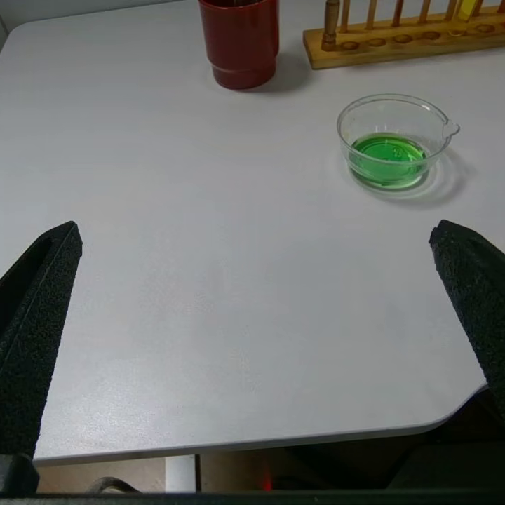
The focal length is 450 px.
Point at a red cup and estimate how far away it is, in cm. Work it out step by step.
Pixel: (238, 27)
Endpoints: (205, 44), (278, 43)
Span in pixels = sqrt((278 - 205)^2 + (44 - 43)^2) = 73 px
Actual span: about 7.6 cm
Depth = focal length * actual span / span in pixels = 450 * 7.6 / 73 = 46.8 cm
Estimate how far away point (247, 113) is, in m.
0.47
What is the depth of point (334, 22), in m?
0.49
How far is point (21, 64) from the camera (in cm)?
59.5
